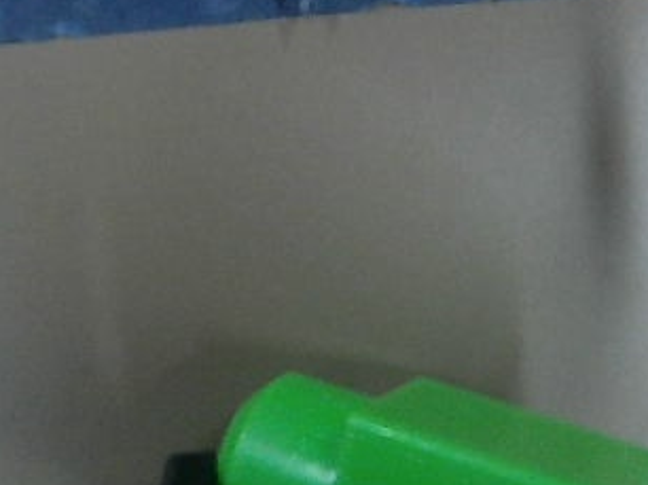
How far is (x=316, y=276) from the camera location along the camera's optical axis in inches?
6.34

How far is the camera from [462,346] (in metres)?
0.165

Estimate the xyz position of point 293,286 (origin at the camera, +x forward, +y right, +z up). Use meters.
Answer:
(0.161, -0.005, -0.007)

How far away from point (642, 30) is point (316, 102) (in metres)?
0.052

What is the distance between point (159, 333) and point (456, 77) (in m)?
0.063

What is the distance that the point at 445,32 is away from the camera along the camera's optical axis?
153mm

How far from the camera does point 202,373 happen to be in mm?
164

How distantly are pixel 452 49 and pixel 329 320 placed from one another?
48 mm

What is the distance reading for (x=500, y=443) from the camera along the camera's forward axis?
12.9 centimetres

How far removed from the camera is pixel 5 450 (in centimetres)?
16.6

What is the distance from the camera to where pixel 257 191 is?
0.517 ft

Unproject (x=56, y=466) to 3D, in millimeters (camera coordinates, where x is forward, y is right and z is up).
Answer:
(167, -45, -37)

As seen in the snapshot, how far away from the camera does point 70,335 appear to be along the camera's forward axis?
162 millimetres

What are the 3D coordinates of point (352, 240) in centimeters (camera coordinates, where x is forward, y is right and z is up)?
(16.0, 0.5, 0.0)

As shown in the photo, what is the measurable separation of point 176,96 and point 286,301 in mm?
38

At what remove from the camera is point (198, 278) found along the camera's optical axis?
16.0 centimetres

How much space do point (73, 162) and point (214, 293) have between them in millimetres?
31

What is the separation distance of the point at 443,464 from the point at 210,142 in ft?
0.205
